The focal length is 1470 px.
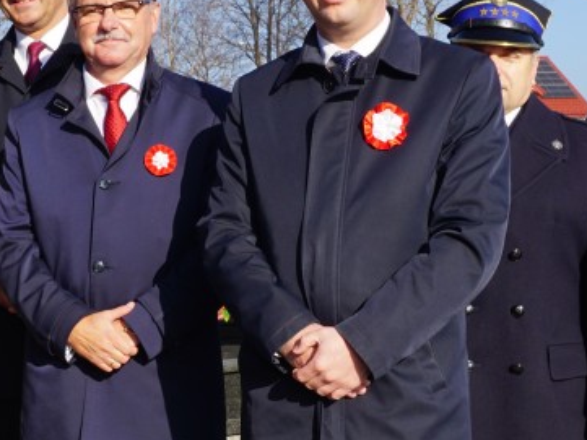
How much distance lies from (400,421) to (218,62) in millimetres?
25175

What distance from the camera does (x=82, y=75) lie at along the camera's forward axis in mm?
4055

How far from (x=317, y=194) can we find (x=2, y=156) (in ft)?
5.48

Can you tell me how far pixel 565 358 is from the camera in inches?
152

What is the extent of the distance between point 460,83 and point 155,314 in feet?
3.23

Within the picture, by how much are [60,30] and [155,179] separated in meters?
1.59

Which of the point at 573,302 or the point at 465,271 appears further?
the point at 573,302

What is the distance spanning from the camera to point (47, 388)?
3880 millimetres

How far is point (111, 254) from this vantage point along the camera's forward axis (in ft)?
12.6

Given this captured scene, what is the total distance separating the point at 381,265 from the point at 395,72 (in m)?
0.45

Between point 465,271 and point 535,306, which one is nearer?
point 465,271

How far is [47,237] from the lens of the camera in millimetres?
3938

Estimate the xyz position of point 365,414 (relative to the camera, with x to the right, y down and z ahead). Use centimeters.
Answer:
(16, 43, 322)

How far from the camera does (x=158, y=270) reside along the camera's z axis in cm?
382

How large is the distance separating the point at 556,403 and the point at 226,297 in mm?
1000

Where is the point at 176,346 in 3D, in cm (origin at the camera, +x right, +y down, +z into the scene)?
(-31, 33, 381)

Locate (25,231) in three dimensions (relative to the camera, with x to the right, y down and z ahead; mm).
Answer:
(-739, 30, 3998)

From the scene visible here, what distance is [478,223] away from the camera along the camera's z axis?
3.28 meters

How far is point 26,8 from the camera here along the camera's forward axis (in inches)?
205

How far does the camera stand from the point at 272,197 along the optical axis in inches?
133
